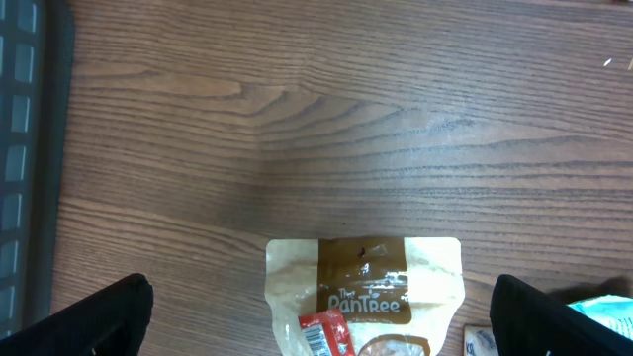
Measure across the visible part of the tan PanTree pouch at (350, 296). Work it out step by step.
Physical size ≈ 15.6 cm
Opposite edges: (265, 296), (464, 296)
Size in the image = 464 - 265 = 199 px
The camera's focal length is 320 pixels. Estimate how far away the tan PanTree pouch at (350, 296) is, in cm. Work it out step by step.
Distance from the camera = focal length * physical size / size in the image = 320 * 15.6 / 199 = 25.1 cm
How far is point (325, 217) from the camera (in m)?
0.265
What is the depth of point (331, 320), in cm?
23.9
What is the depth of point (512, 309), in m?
0.087
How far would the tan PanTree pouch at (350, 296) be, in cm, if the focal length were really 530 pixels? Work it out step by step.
Distance from the camera = focal length * physical size / size in the image = 530 * 15.6 / 199 = 41.5 cm
